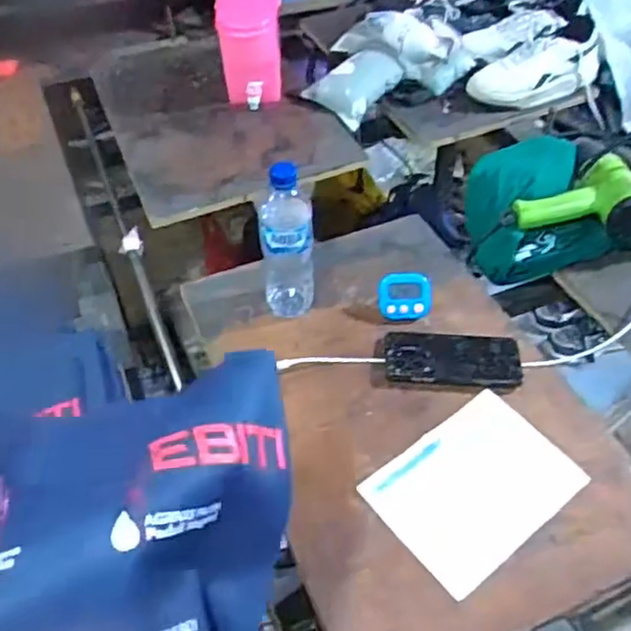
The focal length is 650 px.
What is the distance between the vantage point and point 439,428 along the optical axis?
779 millimetres

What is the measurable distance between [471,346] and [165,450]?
21.07 inches

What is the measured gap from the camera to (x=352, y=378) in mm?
823

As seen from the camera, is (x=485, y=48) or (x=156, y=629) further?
(x=485, y=48)

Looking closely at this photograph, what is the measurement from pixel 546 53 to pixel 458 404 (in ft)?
2.599

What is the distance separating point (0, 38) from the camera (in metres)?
2.478

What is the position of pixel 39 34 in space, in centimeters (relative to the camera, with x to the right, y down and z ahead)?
(-106.3, -108.3, 249.5)

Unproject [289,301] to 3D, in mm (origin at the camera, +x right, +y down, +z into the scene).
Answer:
(-37, -20, 917)

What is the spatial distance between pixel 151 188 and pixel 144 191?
0.045 ft

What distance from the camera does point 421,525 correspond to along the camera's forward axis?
0.689 metres

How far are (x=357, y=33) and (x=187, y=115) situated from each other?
1.359 ft

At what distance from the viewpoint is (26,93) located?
1.391m

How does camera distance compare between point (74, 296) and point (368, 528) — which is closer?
point (368, 528)

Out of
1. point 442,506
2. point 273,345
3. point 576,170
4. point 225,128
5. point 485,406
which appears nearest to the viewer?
point 442,506

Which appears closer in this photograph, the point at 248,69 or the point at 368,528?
the point at 368,528

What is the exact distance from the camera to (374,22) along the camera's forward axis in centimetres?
135.8

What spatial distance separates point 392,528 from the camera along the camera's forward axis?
27.46 inches

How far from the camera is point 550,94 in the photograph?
1.249m

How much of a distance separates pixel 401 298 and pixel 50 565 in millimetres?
629

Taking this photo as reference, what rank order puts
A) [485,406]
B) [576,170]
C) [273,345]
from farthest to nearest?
1. [576,170]
2. [273,345]
3. [485,406]

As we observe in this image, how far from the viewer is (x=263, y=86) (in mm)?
1283

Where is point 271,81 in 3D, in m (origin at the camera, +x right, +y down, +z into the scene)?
(-0.088, -0.465, 1.285)

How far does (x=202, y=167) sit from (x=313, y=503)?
0.678 metres
